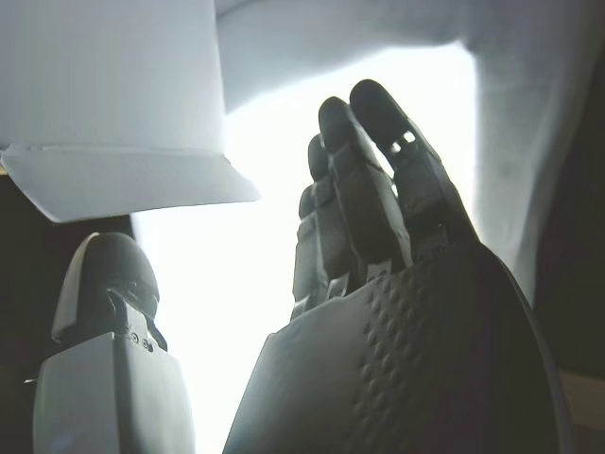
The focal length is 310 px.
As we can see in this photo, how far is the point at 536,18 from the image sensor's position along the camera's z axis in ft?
0.693

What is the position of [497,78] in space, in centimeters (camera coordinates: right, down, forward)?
(12.9, -12.1, 22.9)

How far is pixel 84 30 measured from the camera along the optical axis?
0.512 ft

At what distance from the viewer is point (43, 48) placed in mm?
141

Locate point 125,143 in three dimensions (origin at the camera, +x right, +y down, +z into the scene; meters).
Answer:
(-0.114, -0.056, 0.178)

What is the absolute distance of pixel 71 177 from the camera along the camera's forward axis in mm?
141

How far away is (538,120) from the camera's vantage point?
0.225 m

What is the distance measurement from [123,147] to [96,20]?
65 millimetres

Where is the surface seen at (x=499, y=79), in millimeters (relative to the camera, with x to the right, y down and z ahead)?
(130, -119, 229)

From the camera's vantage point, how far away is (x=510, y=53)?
222 millimetres

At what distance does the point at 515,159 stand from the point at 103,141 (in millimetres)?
273

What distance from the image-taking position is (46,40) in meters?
0.142

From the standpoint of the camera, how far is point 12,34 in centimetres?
13.1

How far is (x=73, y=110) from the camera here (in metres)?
0.154

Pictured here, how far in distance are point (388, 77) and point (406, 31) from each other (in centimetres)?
3.5

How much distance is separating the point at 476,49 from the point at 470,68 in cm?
1.3

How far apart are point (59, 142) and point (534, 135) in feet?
0.972
